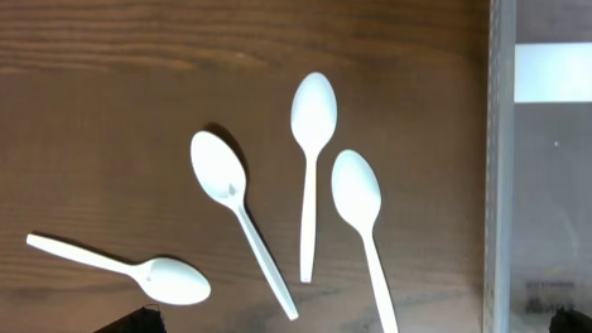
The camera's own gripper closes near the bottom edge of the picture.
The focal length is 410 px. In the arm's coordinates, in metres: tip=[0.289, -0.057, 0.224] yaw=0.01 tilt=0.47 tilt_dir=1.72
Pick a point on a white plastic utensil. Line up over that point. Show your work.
White plastic utensil: at (314, 111)
Spot straight below the gripper: (372, 232)
Offset right in the image ≈ -0.046 m
Offset up in the image ≈ 0.095 m
Image right, in the arm's axes = (cos(yaw), sin(yaw)) = (cos(0.01), sin(0.01)) = (1.000, 0.010)
Image up, in the arm's axes = (-sin(yaw), cos(yaw)) = (-0.010, 1.000)
Move = offset right · image right + offset up · image up = -0.046 · (1.000, 0.010) + 0.095 · (-0.010, 1.000) = (-0.047, 0.095) m
New position = tip + move = (0.289, -0.057) + (-0.047, 0.095) = (0.242, 0.038) m
Length of the move = √((-0.047)² + 0.095²) = 0.106 m
Lined up before moving (within 0.02 m)? 0.106 ≥ 0.02, so no
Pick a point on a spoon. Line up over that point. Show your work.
Spoon: at (174, 283)
Spot straight below the gripper: (372, 232)
Offset right in the image ≈ -0.164 m
Offset up in the image ≈ -0.045 m
Image right, in the arm's axes = (cos(yaw), sin(yaw)) = (cos(0.01), sin(0.01)) = (1.000, 0.010)
Image up, in the arm's axes = (-sin(yaw), cos(yaw)) = (-0.010, 1.000)
Move = offset right · image right + offset up · image up = -0.164 · (1.000, 0.010) + (-0.045) · (-0.010, 1.000) = (-0.164, -0.047) m
New position = tip + move = (0.289, -0.057) + (-0.164, -0.047) = (0.125, -0.104) m
Length of the move = √((-0.164)² + (-0.047)²) = 0.171 m
Lined up before moving (within 0.02 m)? 0.171 ≥ 0.02, so no
